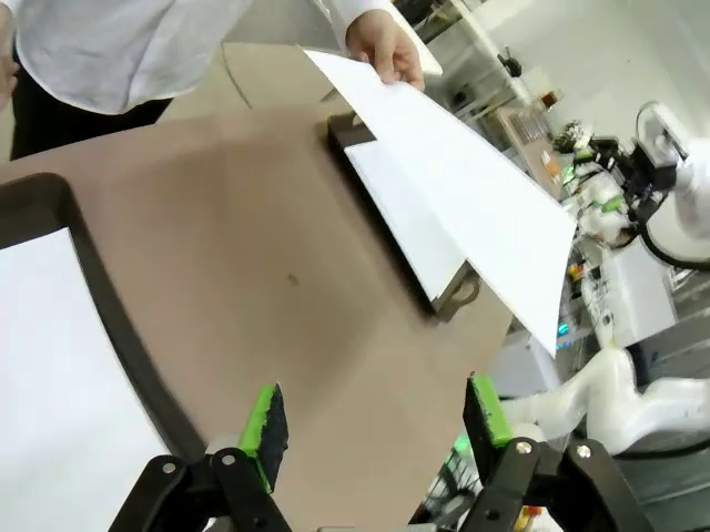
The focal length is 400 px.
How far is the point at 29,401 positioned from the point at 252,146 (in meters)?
0.407

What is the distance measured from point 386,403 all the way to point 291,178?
1.095 feet

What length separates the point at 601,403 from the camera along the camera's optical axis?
677mm

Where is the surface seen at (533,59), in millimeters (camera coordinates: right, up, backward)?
(2066, 2426, -3862)

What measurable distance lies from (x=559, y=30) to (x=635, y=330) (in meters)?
3.653

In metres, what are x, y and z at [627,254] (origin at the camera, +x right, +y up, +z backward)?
(1.610, 0.090, -1.979)

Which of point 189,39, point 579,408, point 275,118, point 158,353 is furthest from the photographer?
point 579,408

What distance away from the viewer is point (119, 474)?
25.8cm

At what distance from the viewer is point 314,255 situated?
52.1cm

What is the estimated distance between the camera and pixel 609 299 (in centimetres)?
197.4

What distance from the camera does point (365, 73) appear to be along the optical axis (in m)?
0.407

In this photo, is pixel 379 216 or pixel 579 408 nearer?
pixel 379 216

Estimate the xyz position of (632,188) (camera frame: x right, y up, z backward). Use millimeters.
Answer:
(411, 119, -483)

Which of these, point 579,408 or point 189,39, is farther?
point 579,408

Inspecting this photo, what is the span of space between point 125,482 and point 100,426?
5.1 centimetres

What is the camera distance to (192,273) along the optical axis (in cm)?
38.7

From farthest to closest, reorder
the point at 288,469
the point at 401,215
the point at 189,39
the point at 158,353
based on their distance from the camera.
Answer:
the point at 401,215 → the point at 189,39 → the point at 288,469 → the point at 158,353

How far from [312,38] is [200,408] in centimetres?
288.5

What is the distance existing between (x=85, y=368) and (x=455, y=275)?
64.9cm

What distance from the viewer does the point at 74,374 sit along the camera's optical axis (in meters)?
0.264

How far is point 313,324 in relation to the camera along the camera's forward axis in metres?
0.480

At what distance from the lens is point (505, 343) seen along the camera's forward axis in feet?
6.794

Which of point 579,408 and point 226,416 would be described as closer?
point 226,416
